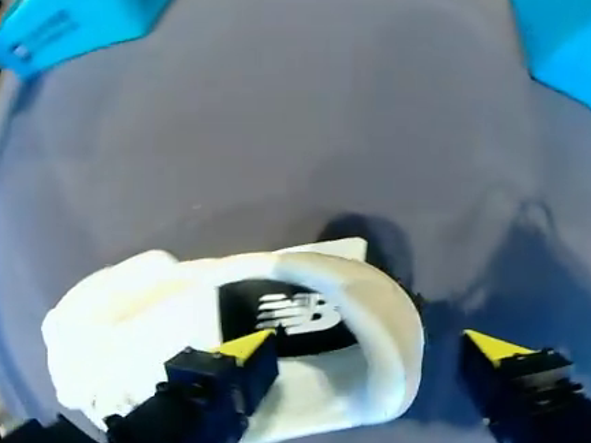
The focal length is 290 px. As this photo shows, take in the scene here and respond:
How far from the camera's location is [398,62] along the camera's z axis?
0.666 ft

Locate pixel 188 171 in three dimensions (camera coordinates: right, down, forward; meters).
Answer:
(-0.086, -0.038, 0.214)

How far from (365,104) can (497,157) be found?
11.5cm

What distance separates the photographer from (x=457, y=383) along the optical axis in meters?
0.17

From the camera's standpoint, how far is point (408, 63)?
20.2 cm

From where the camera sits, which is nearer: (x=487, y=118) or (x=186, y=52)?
(x=487, y=118)

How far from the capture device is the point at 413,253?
7.33 inches

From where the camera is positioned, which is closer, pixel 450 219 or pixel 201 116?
pixel 450 219

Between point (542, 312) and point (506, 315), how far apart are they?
0.133 feet

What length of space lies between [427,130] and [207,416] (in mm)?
218

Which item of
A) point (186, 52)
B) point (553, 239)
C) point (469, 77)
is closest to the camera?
point (553, 239)

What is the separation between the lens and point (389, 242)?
0.19 meters

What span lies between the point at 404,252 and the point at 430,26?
21.3cm

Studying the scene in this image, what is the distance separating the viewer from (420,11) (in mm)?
207

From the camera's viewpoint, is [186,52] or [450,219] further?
[186,52]

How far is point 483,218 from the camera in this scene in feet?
0.59

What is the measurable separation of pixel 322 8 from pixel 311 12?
12mm

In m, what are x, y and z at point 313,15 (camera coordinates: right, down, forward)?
(0.004, -0.189, 0.218)

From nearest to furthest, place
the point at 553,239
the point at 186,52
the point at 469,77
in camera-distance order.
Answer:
the point at 553,239, the point at 469,77, the point at 186,52

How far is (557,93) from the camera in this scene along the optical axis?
181 millimetres

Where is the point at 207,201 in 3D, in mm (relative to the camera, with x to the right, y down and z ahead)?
(-67, -15, 209)

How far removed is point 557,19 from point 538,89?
0.265 feet

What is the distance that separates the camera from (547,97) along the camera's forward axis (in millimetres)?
182
